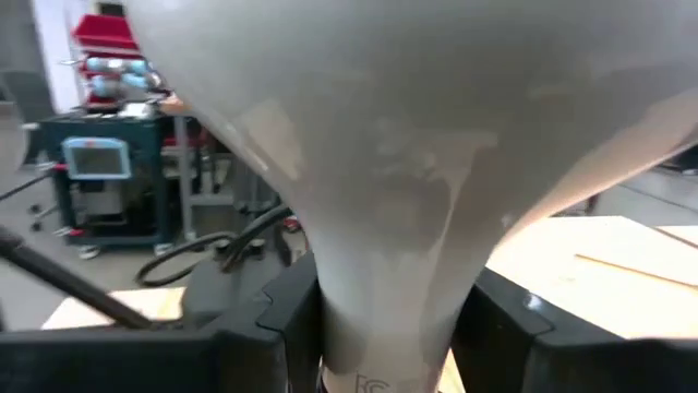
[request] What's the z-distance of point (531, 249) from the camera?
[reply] roughly 0.86 m
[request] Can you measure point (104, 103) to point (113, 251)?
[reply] roughly 0.85 m
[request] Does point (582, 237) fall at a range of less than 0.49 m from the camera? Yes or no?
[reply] no
